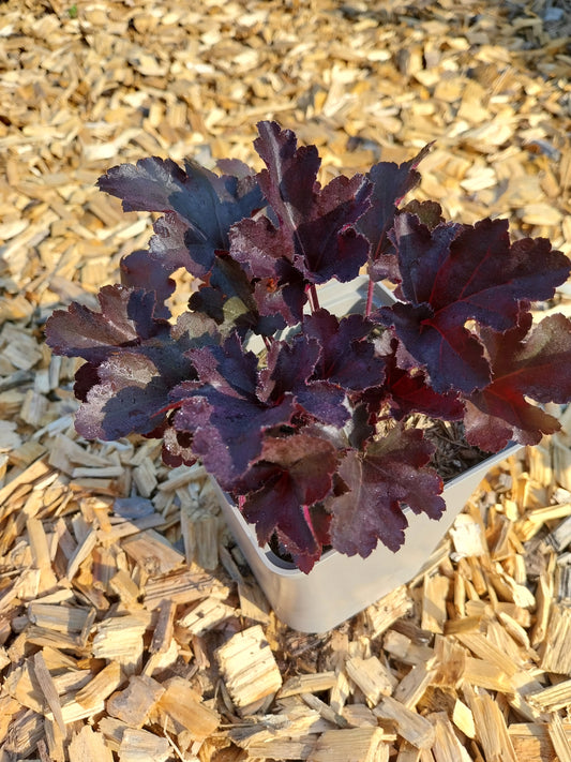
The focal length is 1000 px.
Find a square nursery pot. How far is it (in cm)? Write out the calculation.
Location: (337, 569)
Opposite edges: (318, 630), (392, 296)
Span in the image = sqrt((392 - 318)^2 + (630 - 296)^2) = 342 px
Real span: about 18.1 cm
Distance = focal length * real span / span in the image = 1000 * 18.1 / 342 = 52.9 cm
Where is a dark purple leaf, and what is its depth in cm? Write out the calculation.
Location: (184, 208)
Opposite edges: (103, 176), (229, 225)
Span in the image = sqrt((229 - 103)^2 + (225 - 176)^2) = 135 px
Real span: about 6.2 cm
Distance = focal length * real span / span in the image = 1000 * 6.2 / 135 = 45.9 cm
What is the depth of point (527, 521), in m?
0.64
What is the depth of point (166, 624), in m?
0.58
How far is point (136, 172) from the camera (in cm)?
45.1
